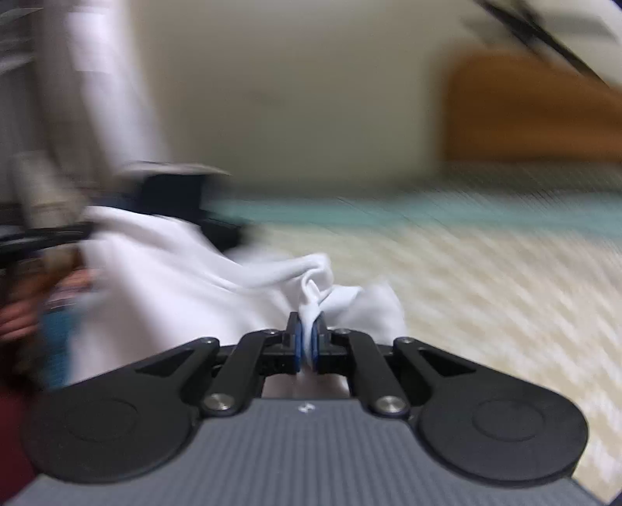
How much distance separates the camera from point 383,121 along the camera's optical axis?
47.6 cm

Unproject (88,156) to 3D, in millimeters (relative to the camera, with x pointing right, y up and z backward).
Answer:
(-785, 331, -781)

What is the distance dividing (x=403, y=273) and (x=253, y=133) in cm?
53.0

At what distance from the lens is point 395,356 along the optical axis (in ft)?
0.27

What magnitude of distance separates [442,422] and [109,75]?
3.346ft

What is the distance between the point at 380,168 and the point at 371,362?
0.52 meters

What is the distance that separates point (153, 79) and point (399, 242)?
893 mm

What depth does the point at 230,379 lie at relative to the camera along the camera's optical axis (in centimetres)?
6.3

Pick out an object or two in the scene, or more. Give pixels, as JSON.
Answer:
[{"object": "white garment", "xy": [163, 280]}]

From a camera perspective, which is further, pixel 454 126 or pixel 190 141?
pixel 190 141

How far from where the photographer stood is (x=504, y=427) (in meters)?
0.04

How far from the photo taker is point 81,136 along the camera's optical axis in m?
0.73

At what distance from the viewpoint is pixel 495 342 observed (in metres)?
0.19

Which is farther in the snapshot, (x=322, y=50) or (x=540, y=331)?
(x=322, y=50)

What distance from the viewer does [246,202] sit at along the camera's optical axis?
723 mm

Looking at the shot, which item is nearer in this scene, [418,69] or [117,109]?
[418,69]

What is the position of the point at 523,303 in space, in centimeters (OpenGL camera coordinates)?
(20.4, -5.2, -20.8)

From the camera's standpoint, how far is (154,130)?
83.5 centimetres
